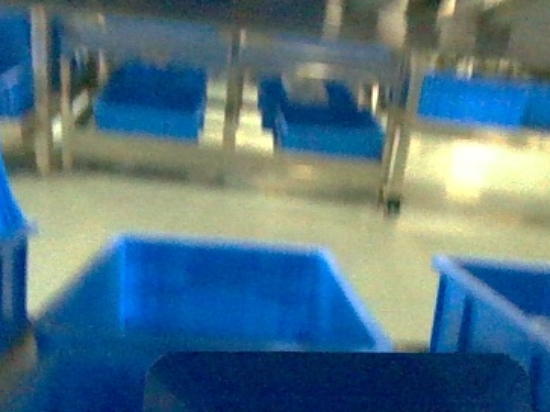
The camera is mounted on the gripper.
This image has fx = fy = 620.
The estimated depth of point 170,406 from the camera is 6.3 centimetres.
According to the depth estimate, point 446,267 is 87.3 centimetres from the camera.
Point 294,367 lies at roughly 6.5 centimetres from the camera.
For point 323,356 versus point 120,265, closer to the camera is point 323,356.
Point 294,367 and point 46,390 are 40.9 centimetres apart.
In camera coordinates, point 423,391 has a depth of 6.5 centimetres.
